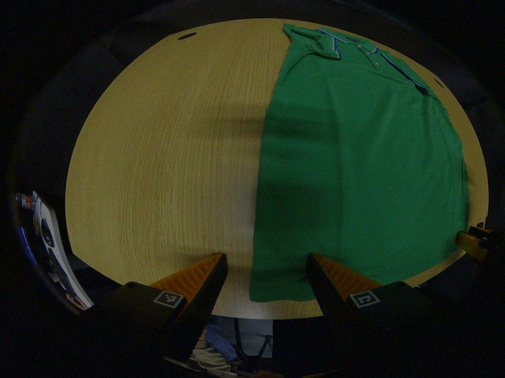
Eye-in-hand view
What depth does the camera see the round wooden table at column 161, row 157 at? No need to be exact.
Approximately 6 in.
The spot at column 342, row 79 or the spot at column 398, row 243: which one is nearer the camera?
The spot at column 398, row 243.
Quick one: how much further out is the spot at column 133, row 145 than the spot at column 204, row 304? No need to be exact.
Approximately 3 in.
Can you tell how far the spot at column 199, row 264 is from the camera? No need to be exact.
Approximately 5 in.
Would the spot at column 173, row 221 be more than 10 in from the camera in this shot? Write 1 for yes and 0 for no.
0
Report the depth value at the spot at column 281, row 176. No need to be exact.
Approximately 6 in.
